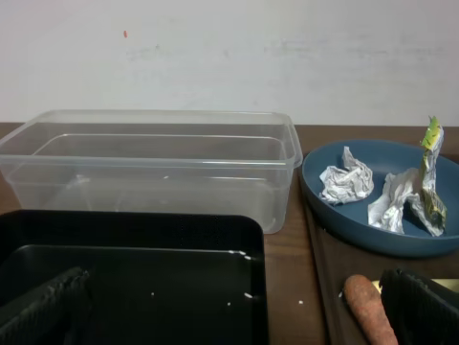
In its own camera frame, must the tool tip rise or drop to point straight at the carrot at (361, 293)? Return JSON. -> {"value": "down"}
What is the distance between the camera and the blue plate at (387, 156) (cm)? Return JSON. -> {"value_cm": 43.4}
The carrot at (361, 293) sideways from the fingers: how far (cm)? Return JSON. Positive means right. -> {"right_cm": 10.3}
